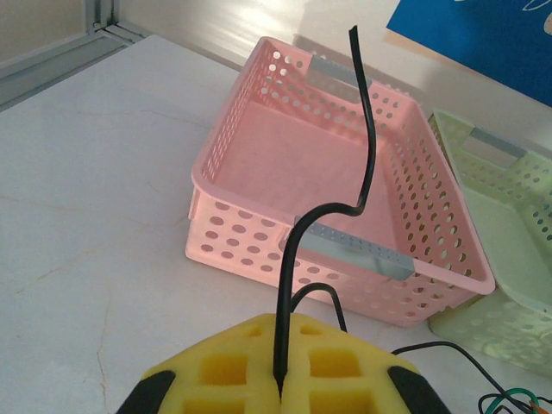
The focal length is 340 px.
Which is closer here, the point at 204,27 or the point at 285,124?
the point at 285,124

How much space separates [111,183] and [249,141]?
156 millimetres

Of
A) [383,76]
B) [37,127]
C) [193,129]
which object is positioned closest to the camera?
[37,127]

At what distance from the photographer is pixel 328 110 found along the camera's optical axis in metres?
0.438

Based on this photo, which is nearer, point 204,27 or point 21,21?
point 21,21

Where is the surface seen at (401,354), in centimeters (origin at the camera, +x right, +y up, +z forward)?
(9.5, -11.3, 25.7)

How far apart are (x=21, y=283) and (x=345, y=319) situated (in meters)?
0.218

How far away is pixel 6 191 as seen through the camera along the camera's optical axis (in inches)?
9.33

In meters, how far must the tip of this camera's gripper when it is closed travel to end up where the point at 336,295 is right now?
0.163

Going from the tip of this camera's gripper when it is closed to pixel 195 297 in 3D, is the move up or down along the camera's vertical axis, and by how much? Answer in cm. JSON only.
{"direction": "down", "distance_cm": 2.7}

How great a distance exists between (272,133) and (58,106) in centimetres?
22.0

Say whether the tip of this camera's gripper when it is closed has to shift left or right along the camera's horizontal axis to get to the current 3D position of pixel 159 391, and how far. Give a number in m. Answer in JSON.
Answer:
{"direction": "left", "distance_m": 0.022}

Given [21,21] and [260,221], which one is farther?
[21,21]

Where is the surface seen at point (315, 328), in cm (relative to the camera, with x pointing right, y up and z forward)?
(0.9, -2.9, 8.1)

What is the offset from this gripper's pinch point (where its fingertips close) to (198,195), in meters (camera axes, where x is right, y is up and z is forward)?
(-0.047, 0.041, 0.104)

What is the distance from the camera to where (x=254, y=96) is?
433 millimetres

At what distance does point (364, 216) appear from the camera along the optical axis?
13.98 inches

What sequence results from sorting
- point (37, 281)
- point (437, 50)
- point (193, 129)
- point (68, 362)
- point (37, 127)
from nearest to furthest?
point (68, 362), point (37, 281), point (37, 127), point (193, 129), point (437, 50)

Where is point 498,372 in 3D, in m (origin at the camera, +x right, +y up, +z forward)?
(0.184, -0.137, 0.278)

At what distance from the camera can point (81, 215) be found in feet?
0.802

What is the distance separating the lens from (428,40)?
45.6 cm

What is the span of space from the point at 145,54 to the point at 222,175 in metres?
0.235

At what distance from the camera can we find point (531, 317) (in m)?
0.230

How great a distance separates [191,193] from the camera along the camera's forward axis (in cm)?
29.6

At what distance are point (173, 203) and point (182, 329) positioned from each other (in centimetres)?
10.7

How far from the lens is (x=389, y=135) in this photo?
447 mm

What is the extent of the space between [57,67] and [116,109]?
11.0cm
